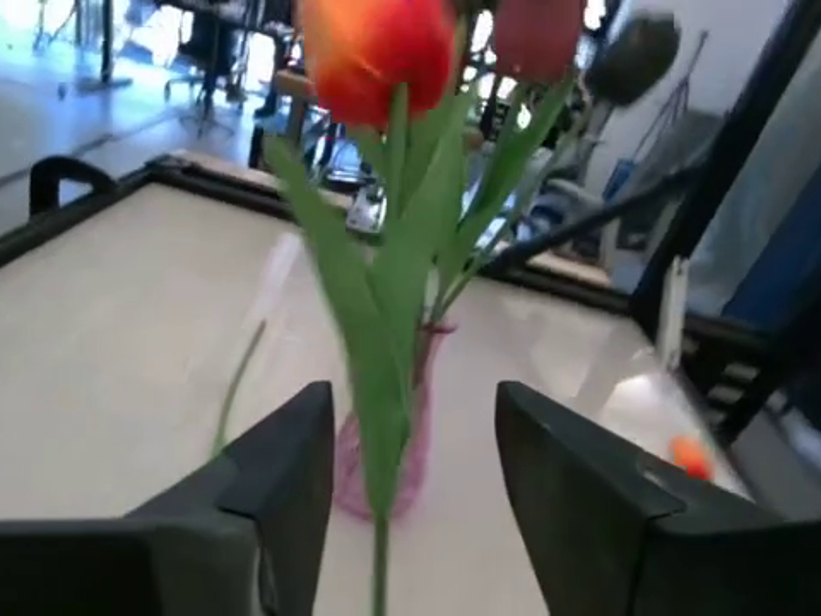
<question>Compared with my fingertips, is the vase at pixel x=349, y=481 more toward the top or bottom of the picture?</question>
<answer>bottom</answer>
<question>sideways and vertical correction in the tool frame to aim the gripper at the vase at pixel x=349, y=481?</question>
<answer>left by 2.2 cm / down by 18.9 cm</answer>
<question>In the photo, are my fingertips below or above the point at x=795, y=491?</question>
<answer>above</answer>
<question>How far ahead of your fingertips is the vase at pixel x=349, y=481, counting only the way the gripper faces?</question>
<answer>23.0 cm</answer>
